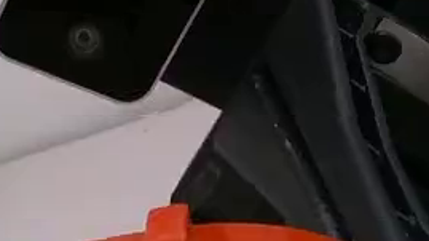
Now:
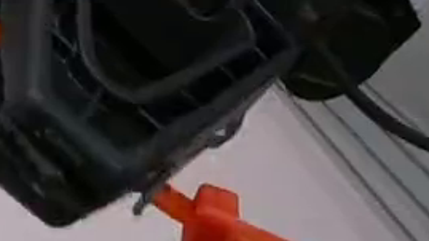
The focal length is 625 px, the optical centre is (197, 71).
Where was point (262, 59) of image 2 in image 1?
moved
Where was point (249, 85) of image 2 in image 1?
moved
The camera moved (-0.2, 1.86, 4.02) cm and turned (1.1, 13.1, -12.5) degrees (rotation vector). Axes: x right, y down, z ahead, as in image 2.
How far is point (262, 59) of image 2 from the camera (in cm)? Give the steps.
Match in image 1: it moved, so can't triangulate
Estimated depth ≈ 12.8 cm
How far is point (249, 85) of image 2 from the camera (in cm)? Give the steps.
Match in image 1: it moved, so can't triangulate
Estimated depth ≈ 12.2 cm
